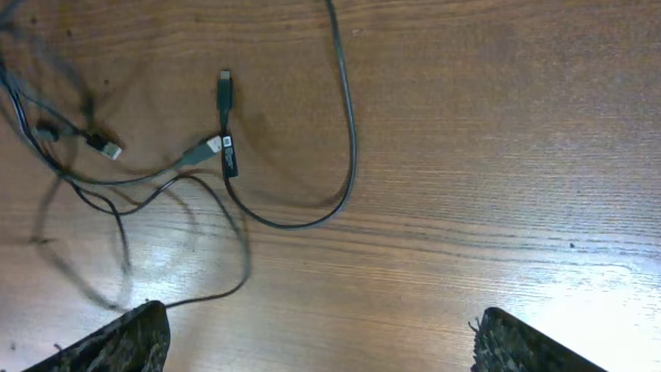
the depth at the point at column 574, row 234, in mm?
255 millimeters

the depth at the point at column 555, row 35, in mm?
225 millimeters

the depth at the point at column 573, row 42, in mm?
224 millimeters

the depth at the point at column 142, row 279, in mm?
383 millimeters

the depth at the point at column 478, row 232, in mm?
273 millimeters

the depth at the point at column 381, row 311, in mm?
315 millimeters

